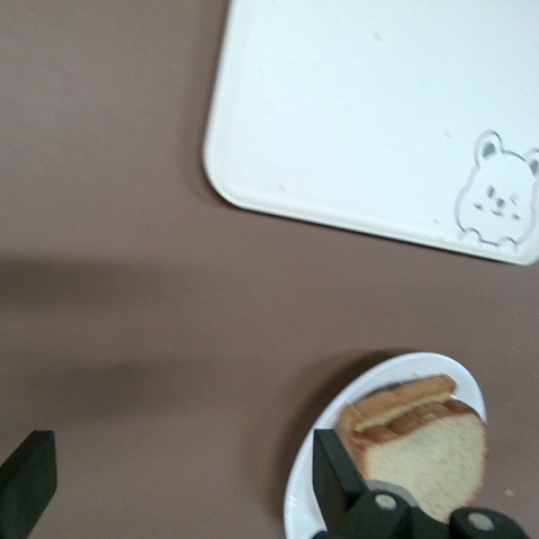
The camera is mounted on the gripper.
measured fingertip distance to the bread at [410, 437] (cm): 25.0
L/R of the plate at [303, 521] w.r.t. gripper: right
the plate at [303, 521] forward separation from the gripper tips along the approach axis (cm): 19.2
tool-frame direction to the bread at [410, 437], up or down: down
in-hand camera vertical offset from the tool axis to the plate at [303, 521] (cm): down: 16.7
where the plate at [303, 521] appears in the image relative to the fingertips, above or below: below
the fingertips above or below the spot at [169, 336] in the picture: below
